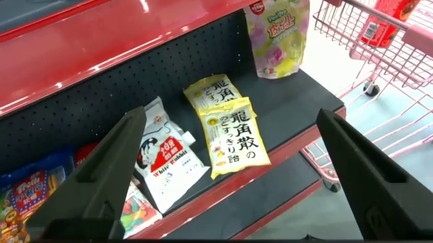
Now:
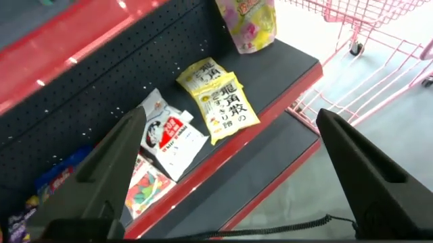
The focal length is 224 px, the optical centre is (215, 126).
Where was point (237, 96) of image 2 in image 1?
[249, 128]
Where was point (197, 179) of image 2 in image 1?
[187, 215]
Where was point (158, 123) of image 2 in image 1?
[155, 140]
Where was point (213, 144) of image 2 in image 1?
[213, 178]
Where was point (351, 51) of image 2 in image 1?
[366, 92]
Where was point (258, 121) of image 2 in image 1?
[268, 162]
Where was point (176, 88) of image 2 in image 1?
[181, 101]
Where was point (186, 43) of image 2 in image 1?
[202, 55]
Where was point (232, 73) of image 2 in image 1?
[247, 98]
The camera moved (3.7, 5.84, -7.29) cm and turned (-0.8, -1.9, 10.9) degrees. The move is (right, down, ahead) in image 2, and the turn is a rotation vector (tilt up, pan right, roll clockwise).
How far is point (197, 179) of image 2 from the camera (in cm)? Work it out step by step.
Match in image 1: (187, 215)
Lens distortion: small
With the camera's turn undone = (187, 215) rotated by (0.8, 1.9, -10.9) degrees = (211, 214)
Shift in y = 214 - 179 = 35 px
Pixels from centre = 214 - 126 = 88 px
Depth = (focal length · move down - pixels from centre · move ahead) / shift = (224 · 5.84 - 88 · (-7.29)) / 35 = (1308.16 - (-641.52)) / 35 = 1949.68 / 35 = 55.7 cm
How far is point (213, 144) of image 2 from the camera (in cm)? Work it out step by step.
Match in image 1: (213, 178)
Lens distortion: small
With the camera's turn undone = (213, 178) rotated by (0.8, 1.9, -10.9) degrees = (230, 174)
Shift in y = 174 - 144 = 30 px
Pixels from centre = 174 - 126 = 48 px
Depth = (focal length · move down - pixels from centre · move ahead) / shift = (224 · 5.84 - 48 · (-7.29)) / 30 = (1308.16 - (-349.92)) / 30 = 1658.08 / 30 = 55.3 cm
